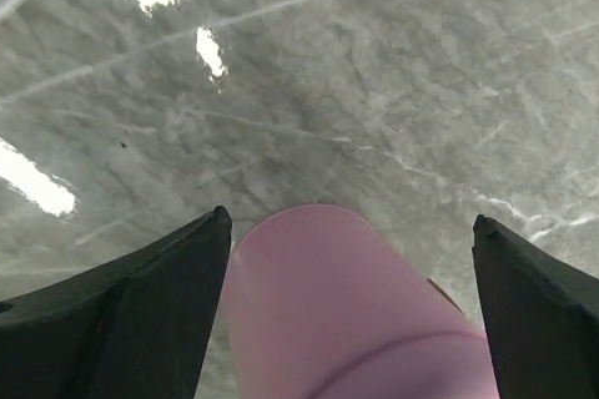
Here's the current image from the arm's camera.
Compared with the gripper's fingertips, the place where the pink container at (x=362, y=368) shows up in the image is lower.
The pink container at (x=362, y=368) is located 4.7 cm from the end effector's fingertips.
